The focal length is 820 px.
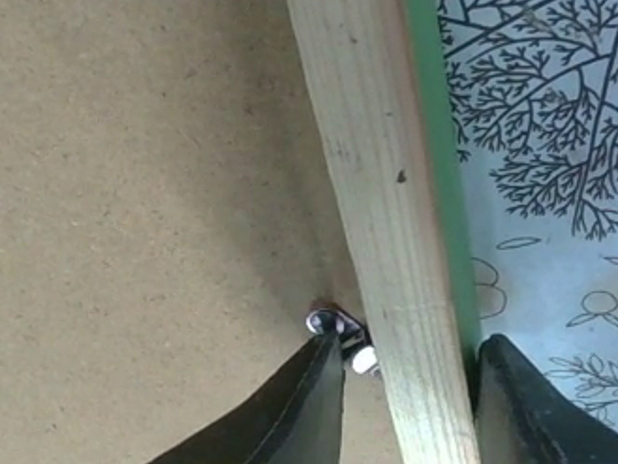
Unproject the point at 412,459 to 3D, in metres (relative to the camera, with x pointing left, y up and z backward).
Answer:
(-0.020, -0.044, -0.156)

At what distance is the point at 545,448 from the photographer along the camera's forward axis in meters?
0.086

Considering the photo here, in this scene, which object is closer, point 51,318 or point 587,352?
point 587,352

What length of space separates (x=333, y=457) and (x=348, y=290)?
1.26 inches

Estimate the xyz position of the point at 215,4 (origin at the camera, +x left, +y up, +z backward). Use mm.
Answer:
(13, 34, -124)

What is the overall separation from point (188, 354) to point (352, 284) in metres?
0.041

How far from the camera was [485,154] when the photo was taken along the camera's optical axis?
0.131 meters

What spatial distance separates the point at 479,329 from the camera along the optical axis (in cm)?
14.9

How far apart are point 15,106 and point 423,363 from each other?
8.1 cm

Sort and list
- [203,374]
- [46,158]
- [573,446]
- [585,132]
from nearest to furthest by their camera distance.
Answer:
[573,446]
[585,132]
[46,158]
[203,374]

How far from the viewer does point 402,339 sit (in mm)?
138

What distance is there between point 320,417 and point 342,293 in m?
0.040

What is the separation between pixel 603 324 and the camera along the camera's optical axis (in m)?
0.145

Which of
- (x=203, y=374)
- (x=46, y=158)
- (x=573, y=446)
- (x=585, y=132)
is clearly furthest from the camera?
(x=203, y=374)

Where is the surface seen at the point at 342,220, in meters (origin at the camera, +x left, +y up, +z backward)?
(-0.006, 0.002, -0.129)

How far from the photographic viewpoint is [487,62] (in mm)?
121

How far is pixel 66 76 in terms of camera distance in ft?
0.450

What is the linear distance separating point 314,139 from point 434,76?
0.023 meters

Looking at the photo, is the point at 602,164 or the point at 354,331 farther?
the point at 354,331

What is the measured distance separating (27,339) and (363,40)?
105mm

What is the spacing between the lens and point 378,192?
0.124m

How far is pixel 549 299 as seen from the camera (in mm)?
146

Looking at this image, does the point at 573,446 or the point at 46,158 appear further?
the point at 46,158
